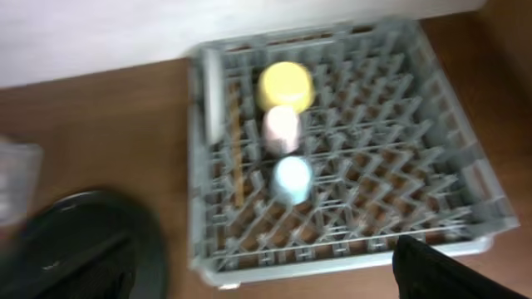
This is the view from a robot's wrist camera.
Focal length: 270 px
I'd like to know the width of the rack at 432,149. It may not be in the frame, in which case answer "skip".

49.7 cm

